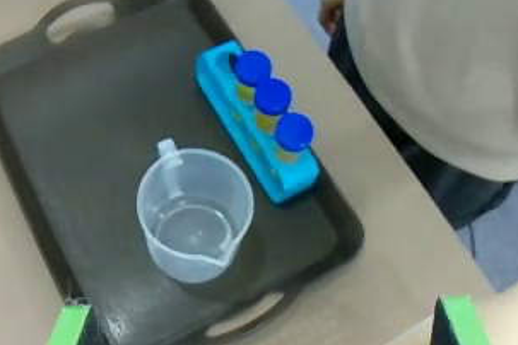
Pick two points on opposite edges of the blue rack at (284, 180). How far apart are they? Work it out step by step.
True span ~ 17.4 cm
Edges: (210, 50), (302, 192)
Span in pixels = sqrt((302 - 210)**2 + (192 - 50)**2) = 169 px
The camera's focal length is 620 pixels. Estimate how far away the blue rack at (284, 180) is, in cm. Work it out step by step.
Distance from the camera = focal length * true span / span in pixels = 620 * 17.4 / 169 = 63.8 cm
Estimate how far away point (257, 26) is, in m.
0.727
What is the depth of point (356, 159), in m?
0.662
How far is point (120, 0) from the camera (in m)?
0.701
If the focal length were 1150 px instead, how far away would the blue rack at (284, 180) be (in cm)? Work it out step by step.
Distance from the camera = focal length * true span / span in pixels = 1150 * 17.4 / 169 = 118.4 cm
